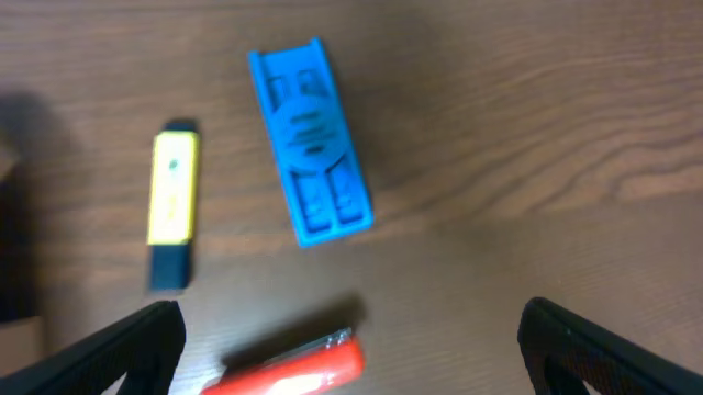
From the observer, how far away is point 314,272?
258 millimetres

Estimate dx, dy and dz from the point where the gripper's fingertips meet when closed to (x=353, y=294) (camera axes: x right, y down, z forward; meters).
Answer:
(0.004, 0.037, 0.164)

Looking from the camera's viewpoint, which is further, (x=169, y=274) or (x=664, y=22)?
(x=664, y=22)

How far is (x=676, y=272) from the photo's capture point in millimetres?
286

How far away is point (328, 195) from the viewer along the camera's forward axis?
0.806 feet

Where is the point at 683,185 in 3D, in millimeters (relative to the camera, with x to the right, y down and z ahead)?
(282, -8, 296)

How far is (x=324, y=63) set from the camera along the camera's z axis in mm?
261

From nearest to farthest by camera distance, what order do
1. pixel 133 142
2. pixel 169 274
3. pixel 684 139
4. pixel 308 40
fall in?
pixel 169 274, pixel 133 142, pixel 308 40, pixel 684 139

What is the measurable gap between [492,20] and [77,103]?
1.084 feet

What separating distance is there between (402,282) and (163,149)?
194 mm

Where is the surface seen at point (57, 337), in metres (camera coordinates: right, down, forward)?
(-0.194, 0.094, 0.235)

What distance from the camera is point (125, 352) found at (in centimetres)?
7.3

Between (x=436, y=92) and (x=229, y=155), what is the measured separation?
0.17 m

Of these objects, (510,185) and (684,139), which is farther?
(684,139)

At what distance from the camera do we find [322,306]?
0.838ft

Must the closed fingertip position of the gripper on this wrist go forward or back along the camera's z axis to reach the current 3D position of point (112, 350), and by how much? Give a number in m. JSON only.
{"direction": "back", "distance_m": 0.025}

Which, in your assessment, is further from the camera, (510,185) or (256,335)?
(510,185)

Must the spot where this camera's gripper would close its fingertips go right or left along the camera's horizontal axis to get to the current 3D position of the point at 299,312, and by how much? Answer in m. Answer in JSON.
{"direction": "left", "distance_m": 0.035}

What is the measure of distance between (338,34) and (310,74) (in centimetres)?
4.4

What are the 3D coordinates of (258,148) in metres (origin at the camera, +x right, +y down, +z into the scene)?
(-0.067, -0.035, 0.265)

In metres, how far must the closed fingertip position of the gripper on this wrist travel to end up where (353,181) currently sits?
0.16

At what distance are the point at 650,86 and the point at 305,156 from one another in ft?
1.00

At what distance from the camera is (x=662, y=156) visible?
29.8 centimetres

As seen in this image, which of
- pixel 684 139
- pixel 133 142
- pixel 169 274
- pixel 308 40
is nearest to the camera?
pixel 169 274

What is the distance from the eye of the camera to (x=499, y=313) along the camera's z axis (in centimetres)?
26.7

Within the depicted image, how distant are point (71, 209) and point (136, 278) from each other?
2.63 inches

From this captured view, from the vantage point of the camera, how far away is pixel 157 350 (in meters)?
0.09
